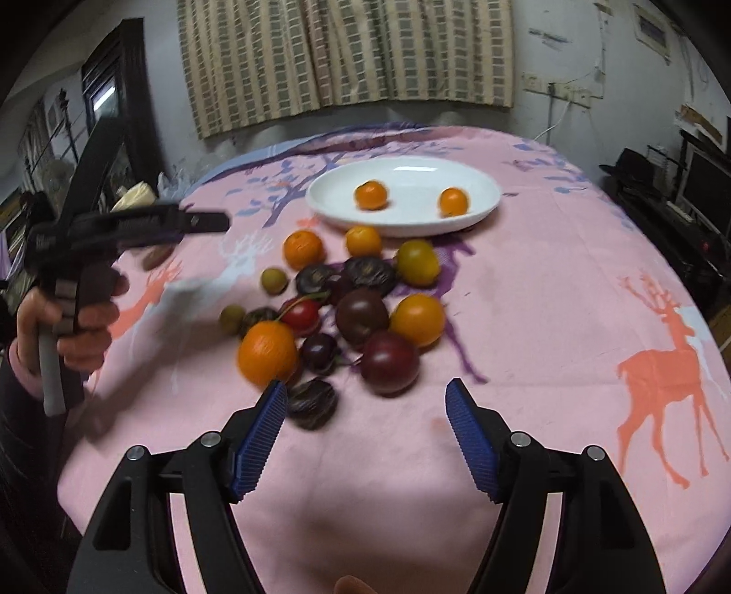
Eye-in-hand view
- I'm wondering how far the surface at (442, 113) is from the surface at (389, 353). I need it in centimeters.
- 118cm
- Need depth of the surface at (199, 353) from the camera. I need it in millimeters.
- 214mm
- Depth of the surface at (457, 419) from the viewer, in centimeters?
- 10cm
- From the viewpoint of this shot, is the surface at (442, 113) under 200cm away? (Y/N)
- Y
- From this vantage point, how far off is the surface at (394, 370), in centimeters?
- 16cm
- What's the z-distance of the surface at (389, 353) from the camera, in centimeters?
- 16cm
